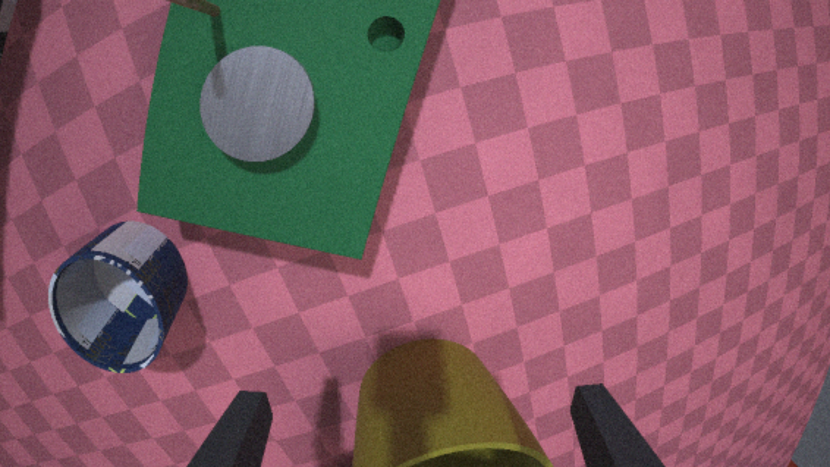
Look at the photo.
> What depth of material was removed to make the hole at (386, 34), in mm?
10 mm
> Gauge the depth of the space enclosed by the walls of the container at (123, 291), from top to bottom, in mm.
43 mm
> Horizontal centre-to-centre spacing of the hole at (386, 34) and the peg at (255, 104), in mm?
50 mm
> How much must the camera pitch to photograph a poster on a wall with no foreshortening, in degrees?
67 degrees
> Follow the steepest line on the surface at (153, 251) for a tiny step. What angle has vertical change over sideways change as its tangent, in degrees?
88 degrees
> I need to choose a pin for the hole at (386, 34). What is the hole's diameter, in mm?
13 mm
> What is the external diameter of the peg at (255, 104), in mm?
39 mm
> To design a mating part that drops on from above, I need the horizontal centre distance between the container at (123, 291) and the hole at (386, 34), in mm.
166 mm
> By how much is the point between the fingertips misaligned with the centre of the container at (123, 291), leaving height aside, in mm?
130 mm
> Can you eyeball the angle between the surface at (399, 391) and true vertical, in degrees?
7 degrees
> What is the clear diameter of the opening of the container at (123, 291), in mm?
57 mm
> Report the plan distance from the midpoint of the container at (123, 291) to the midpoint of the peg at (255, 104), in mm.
118 mm
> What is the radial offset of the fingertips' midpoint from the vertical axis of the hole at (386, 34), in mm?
89 mm
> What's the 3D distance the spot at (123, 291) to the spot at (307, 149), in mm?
139 mm
